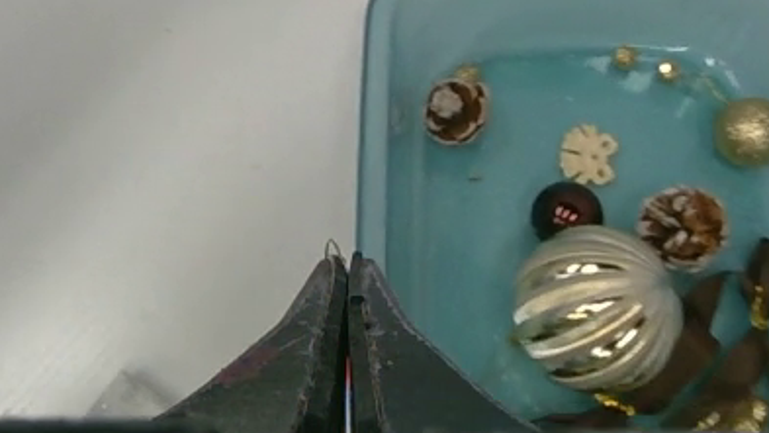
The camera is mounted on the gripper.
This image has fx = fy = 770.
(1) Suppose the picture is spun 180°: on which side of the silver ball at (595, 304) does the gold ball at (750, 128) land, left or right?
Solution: Left
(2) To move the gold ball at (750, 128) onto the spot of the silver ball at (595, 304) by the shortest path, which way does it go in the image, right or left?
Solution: Left
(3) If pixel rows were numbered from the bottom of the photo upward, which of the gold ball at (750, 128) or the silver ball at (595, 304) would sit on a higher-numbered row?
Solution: The gold ball
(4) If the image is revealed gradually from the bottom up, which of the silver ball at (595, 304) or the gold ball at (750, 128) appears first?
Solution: The silver ball
